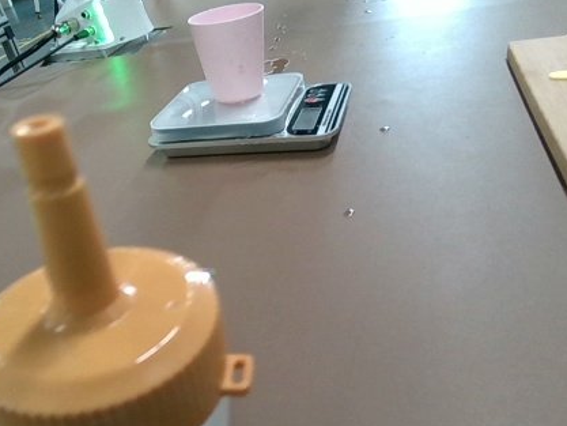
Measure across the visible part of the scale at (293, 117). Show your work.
Actual span ≈ 20.3 cm
Edges: (154, 119), (345, 109)
Apparent span = √((345 − 154)² + (119 − 109)²) = 191 px
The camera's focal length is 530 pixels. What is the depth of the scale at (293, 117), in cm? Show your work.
Distance from the camera = focal length × actual span ÷ apparent span = 530 × 20.3 ÷ 191 = 56.3 cm
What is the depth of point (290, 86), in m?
0.581
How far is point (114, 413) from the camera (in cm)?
8.9
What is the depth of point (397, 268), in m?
0.354
